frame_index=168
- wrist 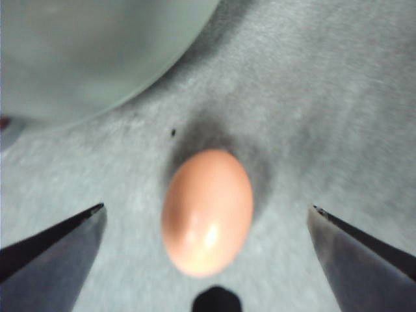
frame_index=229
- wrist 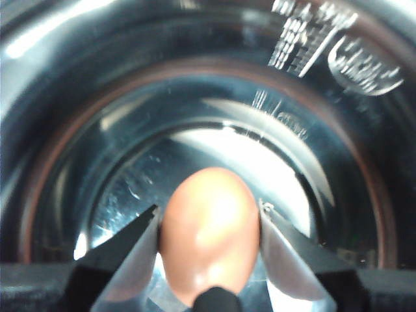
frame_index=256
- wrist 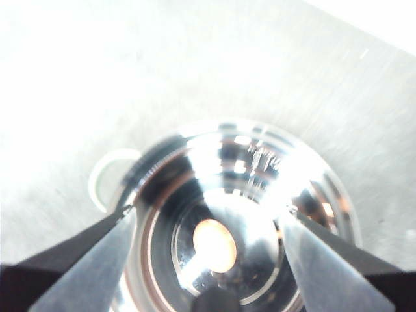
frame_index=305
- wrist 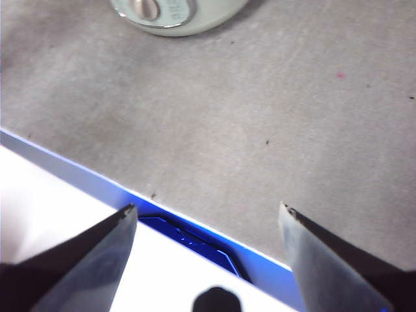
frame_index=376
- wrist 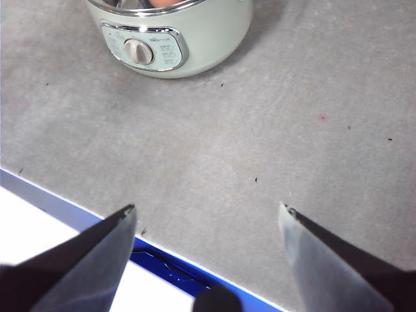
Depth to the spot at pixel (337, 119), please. 0.41 m
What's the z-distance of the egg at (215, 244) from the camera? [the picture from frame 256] 0.36 m
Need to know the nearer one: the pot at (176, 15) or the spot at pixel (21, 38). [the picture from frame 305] The pot at (176, 15)
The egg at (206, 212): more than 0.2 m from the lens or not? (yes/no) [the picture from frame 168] No
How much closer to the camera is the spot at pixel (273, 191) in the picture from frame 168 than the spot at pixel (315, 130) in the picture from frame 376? 0.25 m
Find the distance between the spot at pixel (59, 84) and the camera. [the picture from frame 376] 0.49 m
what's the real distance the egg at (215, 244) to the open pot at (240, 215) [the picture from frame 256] 0.05 m
